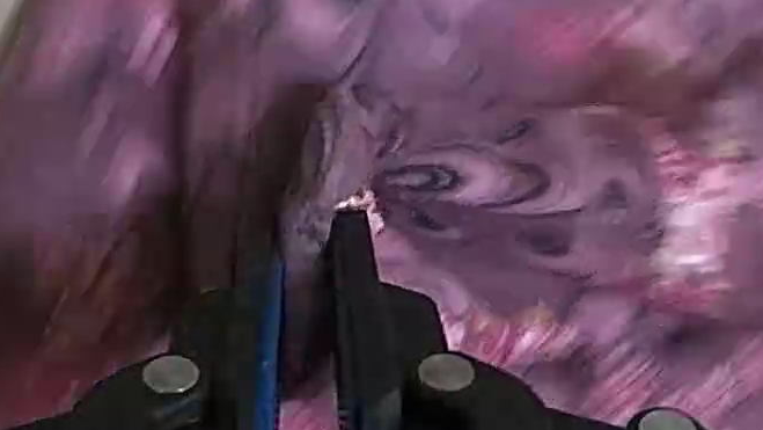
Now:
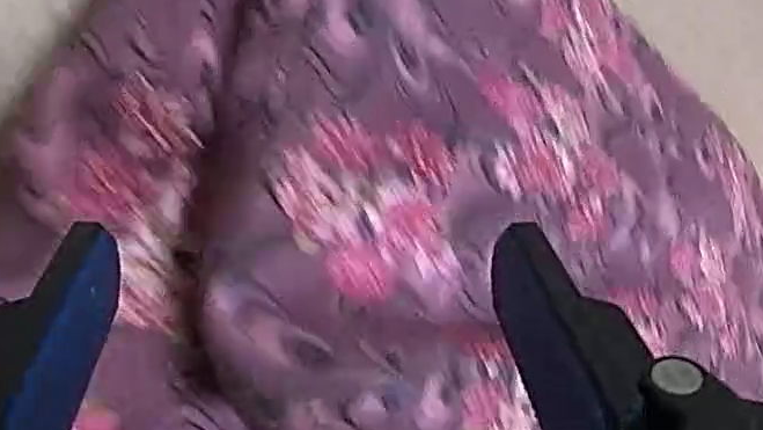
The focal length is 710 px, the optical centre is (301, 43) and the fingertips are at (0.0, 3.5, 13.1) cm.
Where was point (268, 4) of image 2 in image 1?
[207, 12]
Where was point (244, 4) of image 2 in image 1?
[184, 24]
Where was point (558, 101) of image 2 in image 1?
[638, 14]
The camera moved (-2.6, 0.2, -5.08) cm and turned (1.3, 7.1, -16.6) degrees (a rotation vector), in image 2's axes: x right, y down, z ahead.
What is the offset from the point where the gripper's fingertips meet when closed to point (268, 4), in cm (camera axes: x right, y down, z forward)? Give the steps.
In image 1: (207, 12)
Lens distortion: small
Without the rotation = (207, 12) rotated by (-1.3, -7.1, 16.6) degrees = (128, -12)
Parallax in x = 128 - 268 = -140 px
Pixels from centre = 128 - 301 = -173 px
Depth = (focal length · move right - pixels from centre · move ahead) / parallax = (710 · (-2.6) - (-173) · (-5.08)) / (-140) = (-1846 - 878.84) / (-140) = -2724.84 / (-140) = 19.5 cm
Right of the camera = (x - centre x) · depth / focal length = (268 - 301) · 19.5 / 710 = -0.9 cm
Down from the camera = (y - centre y) · depth / focal length = (4 - 43) · 19.5 / 710 = -1.1 cm
Offset = (right, down, depth) - fingertips = (-0.9, -1.1, 19.5) - (0.0, 3.5, 13.1) = (-0.9, -4.6, 6.4) cm
Is that point where the fingertips would close? no
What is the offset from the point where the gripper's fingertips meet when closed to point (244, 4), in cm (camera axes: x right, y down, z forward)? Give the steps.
In image 1: (184, 24)
Lens distortion: small
Without the rotation = (184, 24) rotated by (-1.3, -7.1, 16.6) degrees = (101, -7)
Parallax in x = 101 - 244 = -143 px
Pixels from centre = 101 - 301 = -200 px
Depth = (focal length · move right - pixels from centre · move ahead) / parallax = (710 · (-2.6) - (-200) · (-5.08)) / (-143) = (-1846 - 1016) / (-143) = -2862 / (-143) = 20.0 cm
Right of the camera = (x - centre x) · depth / focal length = (244 - 301) · 20.0 / 710 = -1.6 cm
Down from the camera = (y - centre y) · depth / focal length = (4 - 43) · 20.0 / 710 = -1.1 cm
Offset = (right, down, depth) - fingertips = (-1.6, -1.1, 20.0) - (0.0, 3.5, 13.1) = (-1.6, -4.6, 6.9) cm
Is that point where the fingertips would close? no
